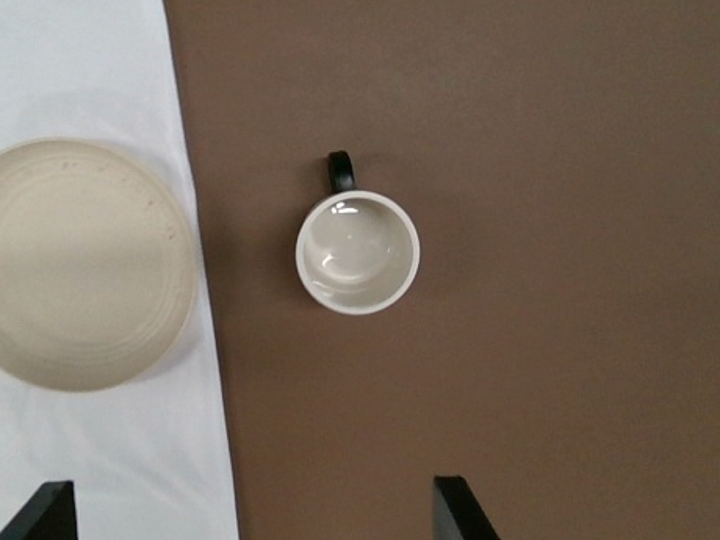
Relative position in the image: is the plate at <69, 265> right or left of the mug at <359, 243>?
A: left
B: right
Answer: A
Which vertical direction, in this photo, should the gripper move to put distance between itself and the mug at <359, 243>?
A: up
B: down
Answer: B
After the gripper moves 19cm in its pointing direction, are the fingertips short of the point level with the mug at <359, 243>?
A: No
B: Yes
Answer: B
